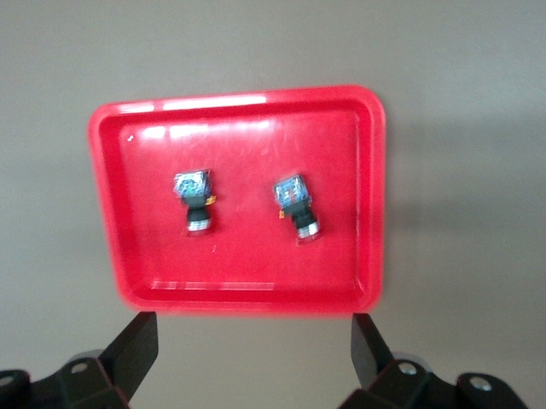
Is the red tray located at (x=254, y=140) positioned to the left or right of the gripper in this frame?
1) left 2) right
1) left
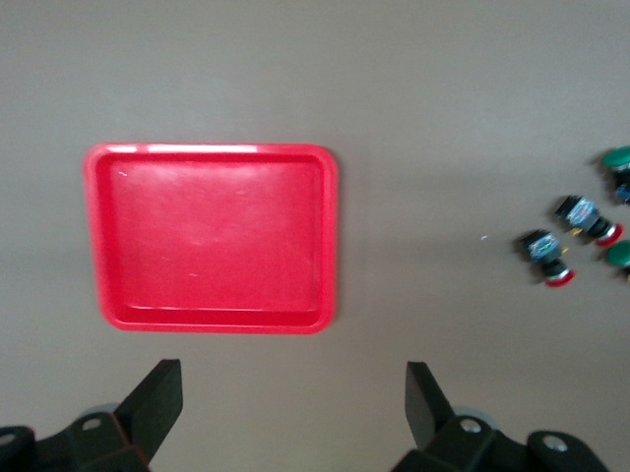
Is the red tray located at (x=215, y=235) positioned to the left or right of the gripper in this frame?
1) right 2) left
2) left
